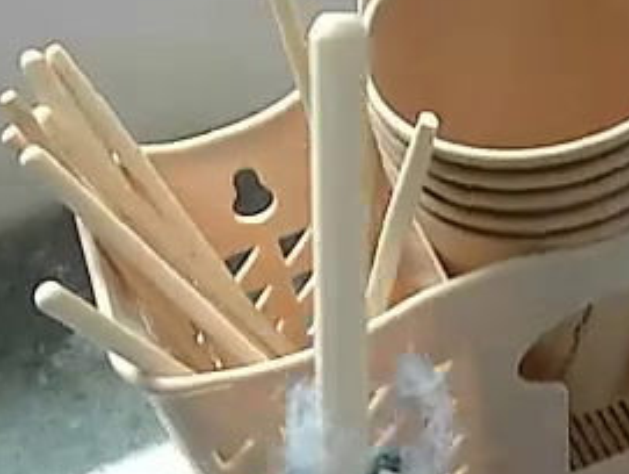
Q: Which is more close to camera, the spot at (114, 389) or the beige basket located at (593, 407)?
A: beige basket located at (593, 407)
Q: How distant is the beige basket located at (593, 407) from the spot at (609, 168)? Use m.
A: 0.10
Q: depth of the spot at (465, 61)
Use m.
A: 0.26
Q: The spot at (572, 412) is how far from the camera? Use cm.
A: 28
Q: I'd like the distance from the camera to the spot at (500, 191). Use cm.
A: 21
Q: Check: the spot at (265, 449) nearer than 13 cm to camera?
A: no
